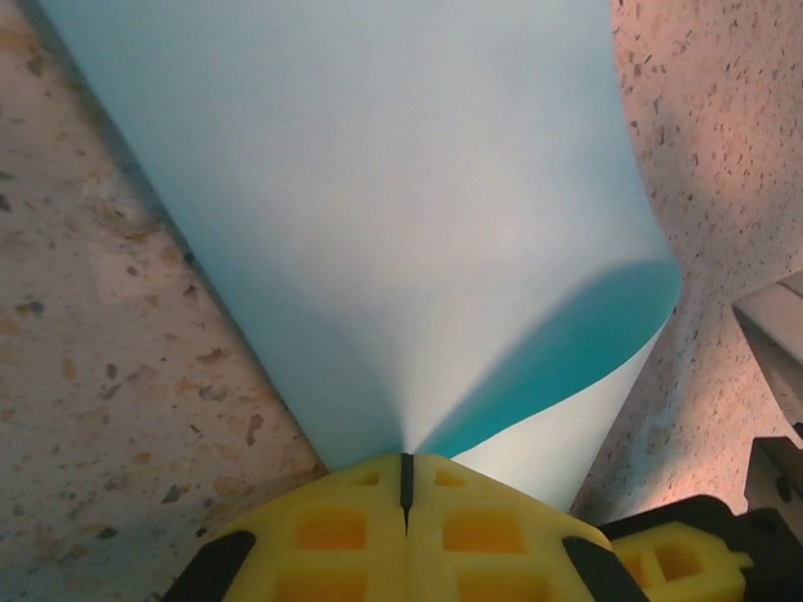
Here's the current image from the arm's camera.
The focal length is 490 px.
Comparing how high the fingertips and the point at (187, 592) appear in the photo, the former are higher.
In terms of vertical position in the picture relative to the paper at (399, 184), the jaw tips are further down.
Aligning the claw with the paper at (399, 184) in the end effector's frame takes 0.2 centimeters to the left and 5.4 centimeters up.
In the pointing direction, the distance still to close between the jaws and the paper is 1.1 centimeters.
